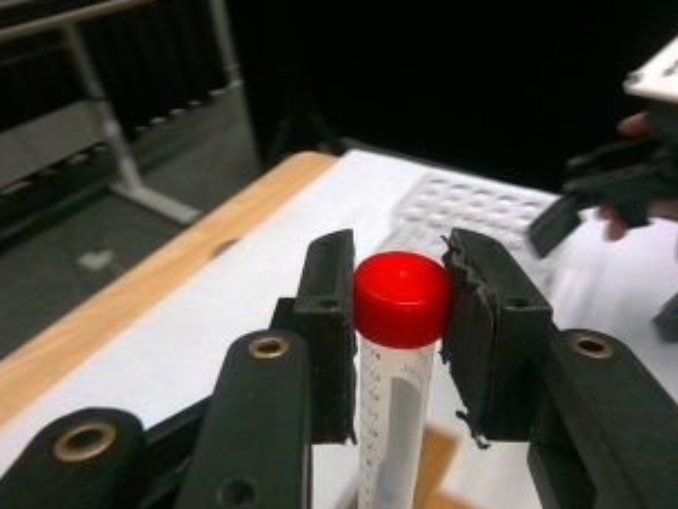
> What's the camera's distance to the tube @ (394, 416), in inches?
Approximately 4.5 inches.
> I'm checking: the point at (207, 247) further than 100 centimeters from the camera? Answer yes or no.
No.
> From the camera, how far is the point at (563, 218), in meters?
Approximately 0.306 meters.
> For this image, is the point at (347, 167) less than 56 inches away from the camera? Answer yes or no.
Yes.
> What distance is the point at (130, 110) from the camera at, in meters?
Approximately 2.283 meters.
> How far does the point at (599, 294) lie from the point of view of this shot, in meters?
Approximately 0.443 meters.
